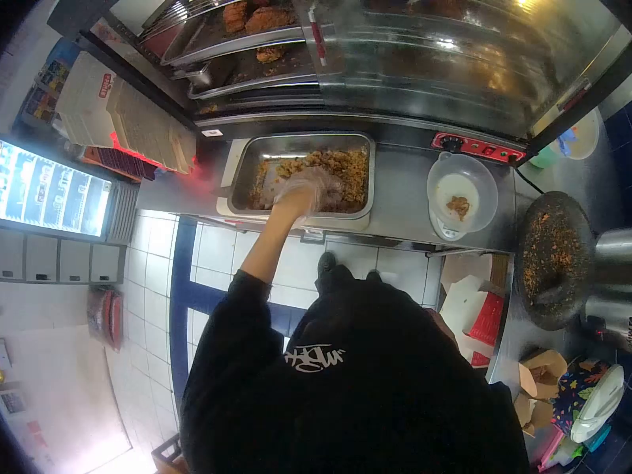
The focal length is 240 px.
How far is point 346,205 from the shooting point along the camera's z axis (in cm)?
50.4

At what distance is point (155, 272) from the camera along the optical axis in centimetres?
164.2

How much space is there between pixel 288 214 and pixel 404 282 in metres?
1.071

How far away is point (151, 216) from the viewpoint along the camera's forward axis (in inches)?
62.48

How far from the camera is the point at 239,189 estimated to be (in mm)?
520

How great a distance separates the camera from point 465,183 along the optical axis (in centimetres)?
46.1

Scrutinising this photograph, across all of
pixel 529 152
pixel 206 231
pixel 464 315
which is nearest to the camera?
pixel 529 152

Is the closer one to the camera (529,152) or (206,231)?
(529,152)

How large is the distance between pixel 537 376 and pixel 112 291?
2.819 metres

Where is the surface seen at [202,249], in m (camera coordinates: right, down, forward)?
(-0.791, 0.088, 1.565)

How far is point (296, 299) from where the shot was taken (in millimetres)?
1538

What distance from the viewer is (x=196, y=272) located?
1531mm

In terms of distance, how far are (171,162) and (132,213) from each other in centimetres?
164.6

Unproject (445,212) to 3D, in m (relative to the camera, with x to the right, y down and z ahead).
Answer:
(0.281, -0.053, 0.478)

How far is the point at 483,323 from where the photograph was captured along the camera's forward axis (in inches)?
26.59

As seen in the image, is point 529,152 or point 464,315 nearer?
point 529,152

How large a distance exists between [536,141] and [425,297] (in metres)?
1.069

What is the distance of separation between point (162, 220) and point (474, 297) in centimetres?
202.6

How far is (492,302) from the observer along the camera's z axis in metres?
0.682

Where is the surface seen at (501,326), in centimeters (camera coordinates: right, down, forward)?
(46.5, 23.1, 45.3)

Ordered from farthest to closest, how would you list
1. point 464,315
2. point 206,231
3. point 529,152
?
point 206,231
point 464,315
point 529,152

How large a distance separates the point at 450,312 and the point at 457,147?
0.674 meters
